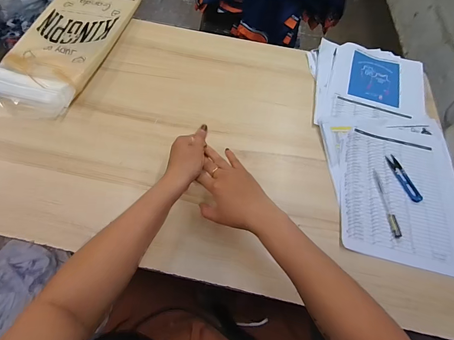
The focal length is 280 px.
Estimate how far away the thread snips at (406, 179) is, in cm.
56.9
